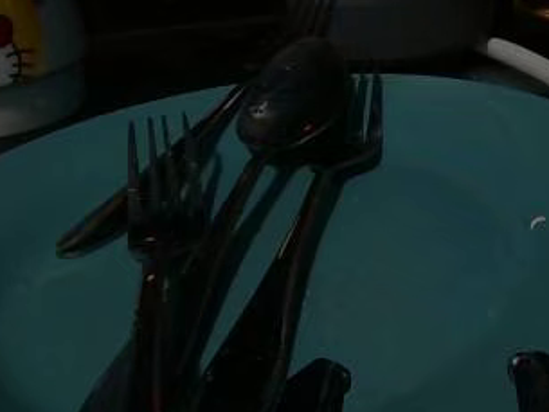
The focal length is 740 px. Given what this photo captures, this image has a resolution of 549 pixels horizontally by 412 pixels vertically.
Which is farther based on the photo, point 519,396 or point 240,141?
point 240,141

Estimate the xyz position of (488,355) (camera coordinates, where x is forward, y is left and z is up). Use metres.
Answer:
(0.146, -0.044, -0.031)

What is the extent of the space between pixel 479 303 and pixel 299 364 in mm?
45

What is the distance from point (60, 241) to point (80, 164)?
42 millimetres

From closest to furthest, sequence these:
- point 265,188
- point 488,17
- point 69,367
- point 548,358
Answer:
point 548,358
point 69,367
point 265,188
point 488,17

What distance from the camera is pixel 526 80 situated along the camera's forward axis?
0.377 metres

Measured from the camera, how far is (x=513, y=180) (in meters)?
0.208

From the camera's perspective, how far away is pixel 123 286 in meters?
0.210

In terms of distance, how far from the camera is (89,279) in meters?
0.216

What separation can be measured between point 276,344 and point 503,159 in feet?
0.325

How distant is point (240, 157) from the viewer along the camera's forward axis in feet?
0.859

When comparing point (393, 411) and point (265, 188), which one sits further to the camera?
point (265, 188)

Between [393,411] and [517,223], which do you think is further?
[517,223]

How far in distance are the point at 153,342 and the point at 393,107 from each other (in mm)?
141

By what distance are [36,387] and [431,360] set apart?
0.300 ft

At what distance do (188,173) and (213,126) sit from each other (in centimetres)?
3.3

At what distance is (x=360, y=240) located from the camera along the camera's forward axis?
0.674 ft

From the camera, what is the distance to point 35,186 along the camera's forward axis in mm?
256

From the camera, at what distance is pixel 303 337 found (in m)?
0.169

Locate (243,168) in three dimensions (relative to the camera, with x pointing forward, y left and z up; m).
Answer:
(0.252, 0.010, 0.012)

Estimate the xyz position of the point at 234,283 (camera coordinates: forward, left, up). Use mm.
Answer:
(197, 11, -21)

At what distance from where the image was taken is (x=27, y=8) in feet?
1.104

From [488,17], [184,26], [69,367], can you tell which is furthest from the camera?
[184,26]
